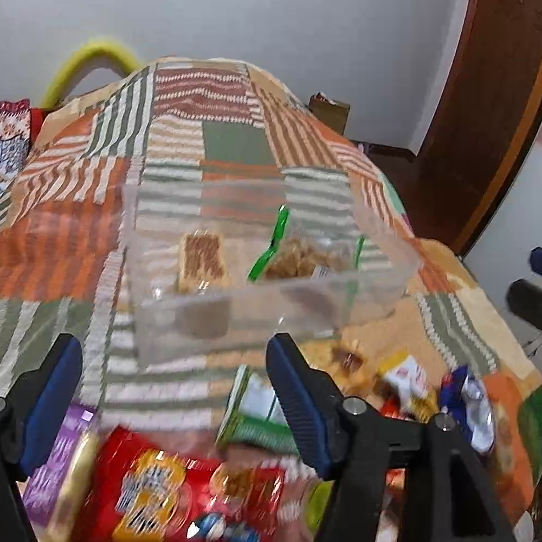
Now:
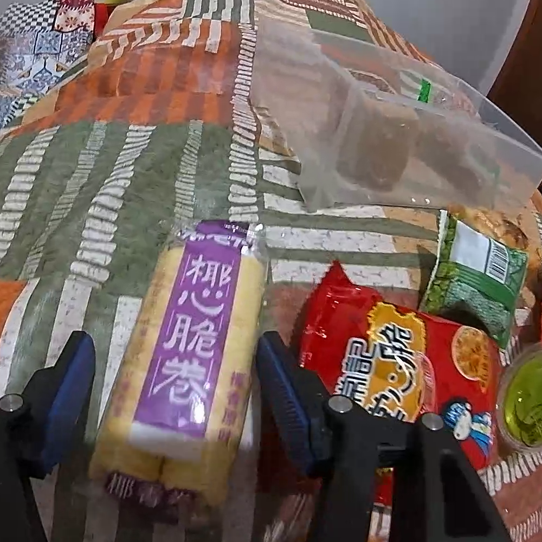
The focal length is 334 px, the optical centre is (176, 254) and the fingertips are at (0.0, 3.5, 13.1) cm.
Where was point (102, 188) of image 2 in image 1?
[1, 363]
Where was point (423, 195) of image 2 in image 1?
[263, 330]
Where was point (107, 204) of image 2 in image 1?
[3, 376]
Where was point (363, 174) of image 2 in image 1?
[193, 332]
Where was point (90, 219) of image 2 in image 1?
out of view
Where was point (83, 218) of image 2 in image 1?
out of view
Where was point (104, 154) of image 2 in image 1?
[4, 330]
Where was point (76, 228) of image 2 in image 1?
out of view
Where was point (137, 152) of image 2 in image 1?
[23, 332]
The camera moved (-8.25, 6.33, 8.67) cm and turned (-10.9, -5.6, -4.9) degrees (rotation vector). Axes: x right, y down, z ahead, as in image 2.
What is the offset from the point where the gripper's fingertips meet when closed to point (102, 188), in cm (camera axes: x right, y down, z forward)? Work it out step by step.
In image 1: (1, 363)
Lens distortion: too large to triangulate
Depth by eye ≈ 16.3 cm
Right of the camera = (x − centre x) × depth / focal length = (102 − 176) × 16.3 / 334 = -3.6 cm
Down from the camera = (y − centre y) × depth / focal length = (188 − 254) × 16.3 / 334 = -3.2 cm
Offset = (right, down, depth) − fingertips = (-3.6, -3.2, 16.3) − (0.0, 3.5, 13.1) = (-3.6, -6.7, 3.2) cm
Would the fingertips close on that exact spot? no
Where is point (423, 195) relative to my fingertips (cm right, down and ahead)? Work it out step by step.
In image 1: (263, 330)
Lens distortion: too large to triangulate
Depth by eye ≈ 17.0 cm
Right of the camera ≈ 15.9 cm
Down from the camera ≈ -3.8 cm
Offset = (right, down, depth) − fingertips = (15.9, -3.8, 17.0) − (0.0, 3.5, 13.1) = (15.9, -7.3, 3.9) cm
Would the fingertips close on that exact spot? no
